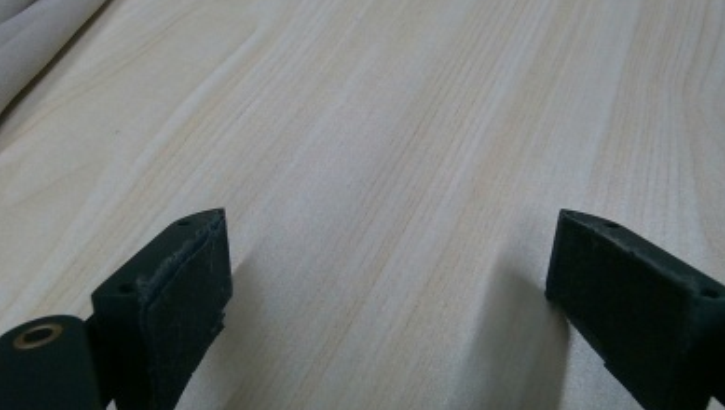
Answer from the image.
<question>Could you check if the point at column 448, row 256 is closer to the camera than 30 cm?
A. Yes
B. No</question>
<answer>A</answer>
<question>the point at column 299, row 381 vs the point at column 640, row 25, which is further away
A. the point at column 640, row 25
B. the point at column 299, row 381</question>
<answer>A</answer>
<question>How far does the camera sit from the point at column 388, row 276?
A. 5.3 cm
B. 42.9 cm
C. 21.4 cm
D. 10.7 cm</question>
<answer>D</answer>
